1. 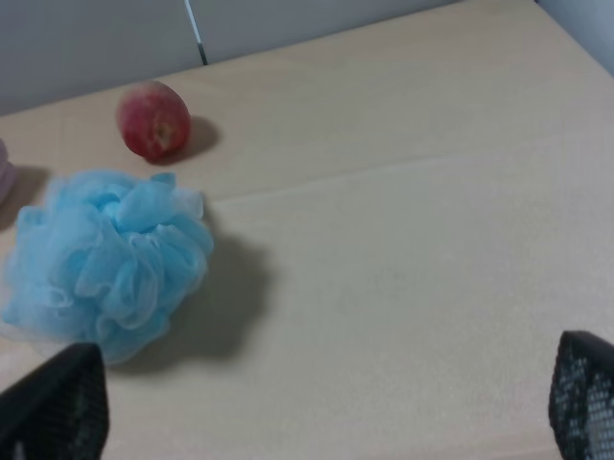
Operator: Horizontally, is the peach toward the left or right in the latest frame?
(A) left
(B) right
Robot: A
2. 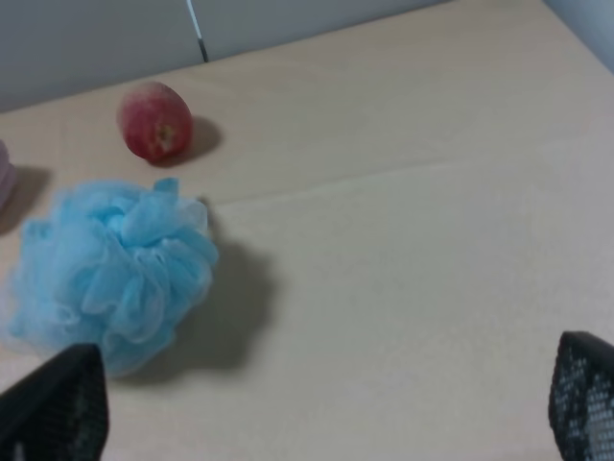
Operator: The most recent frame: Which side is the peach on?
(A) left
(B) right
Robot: A
